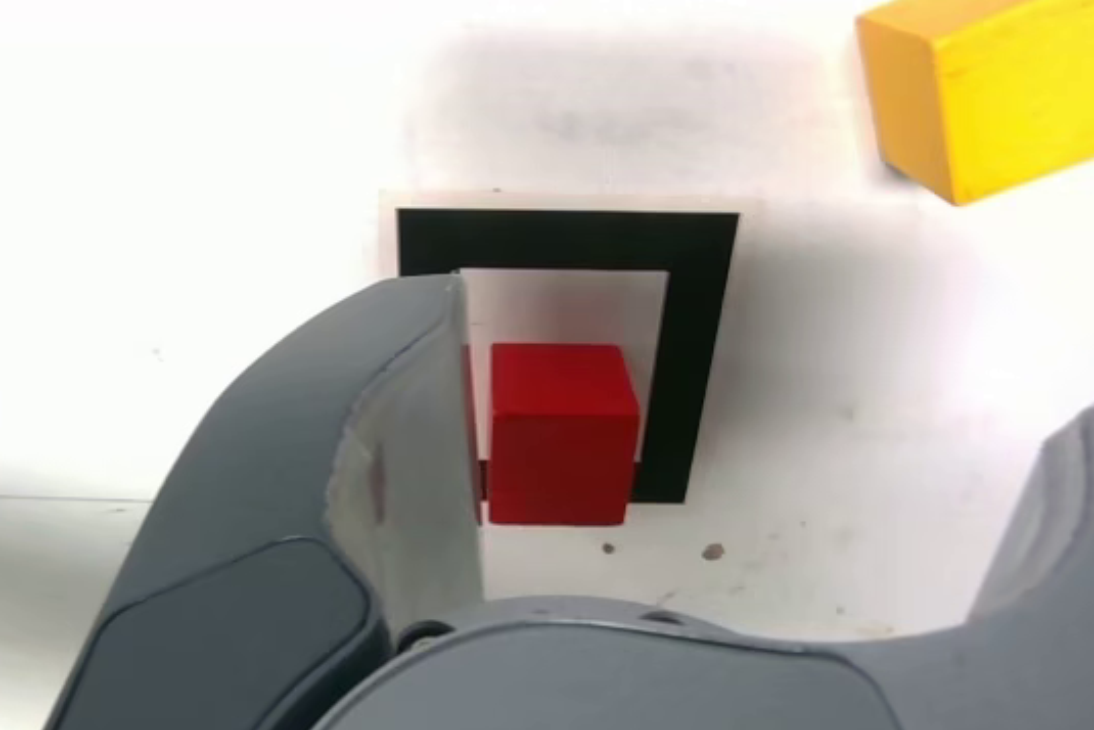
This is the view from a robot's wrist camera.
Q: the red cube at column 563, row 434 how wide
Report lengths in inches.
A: Edge to edge, the red cube at column 563, row 434 spans 1.6 inches.
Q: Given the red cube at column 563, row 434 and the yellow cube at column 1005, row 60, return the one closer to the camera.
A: When the red cube at column 563, row 434 and the yellow cube at column 1005, row 60 are compared by distance to the camera, the closer is the yellow cube.
